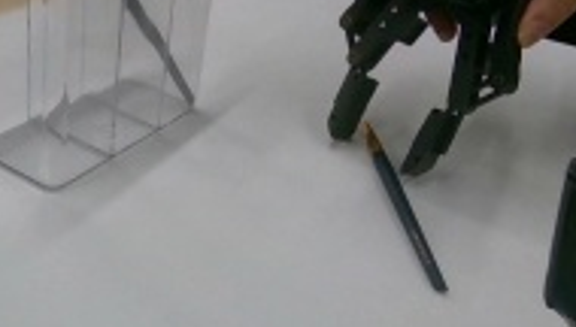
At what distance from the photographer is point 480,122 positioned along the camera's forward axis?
1.487 ft

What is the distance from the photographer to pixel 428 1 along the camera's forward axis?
1.186 feet

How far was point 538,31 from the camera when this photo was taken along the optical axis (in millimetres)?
343

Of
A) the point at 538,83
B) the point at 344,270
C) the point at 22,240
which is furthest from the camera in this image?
the point at 538,83

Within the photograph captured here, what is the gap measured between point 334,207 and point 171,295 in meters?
0.108

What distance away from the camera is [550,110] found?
491 mm

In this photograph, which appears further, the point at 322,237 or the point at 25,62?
the point at 322,237

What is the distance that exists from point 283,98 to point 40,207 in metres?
0.192

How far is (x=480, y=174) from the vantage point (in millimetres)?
392

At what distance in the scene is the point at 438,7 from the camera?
36.4cm

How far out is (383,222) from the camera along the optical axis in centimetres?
33.2

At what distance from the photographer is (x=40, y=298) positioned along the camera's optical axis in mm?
240

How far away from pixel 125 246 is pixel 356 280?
9.9 centimetres

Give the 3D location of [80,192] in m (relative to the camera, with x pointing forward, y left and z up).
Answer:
(0.302, 0.099, -0.014)

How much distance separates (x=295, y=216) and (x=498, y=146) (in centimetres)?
16.6

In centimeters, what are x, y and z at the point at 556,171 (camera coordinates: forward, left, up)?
(41.2, -15.4, -0.4)

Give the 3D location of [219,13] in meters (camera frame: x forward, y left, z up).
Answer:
(0.553, 0.059, 0.127)

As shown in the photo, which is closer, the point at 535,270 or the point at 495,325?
the point at 495,325

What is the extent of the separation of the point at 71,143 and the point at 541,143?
0.295 meters

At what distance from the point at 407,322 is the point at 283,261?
56mm

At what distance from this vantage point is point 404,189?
364 millimetres

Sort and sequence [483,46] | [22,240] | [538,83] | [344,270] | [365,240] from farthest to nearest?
[538,83] → [483,46] → [365,240] → [344,270] → [22,240]

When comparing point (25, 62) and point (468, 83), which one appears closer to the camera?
point (25, 62)
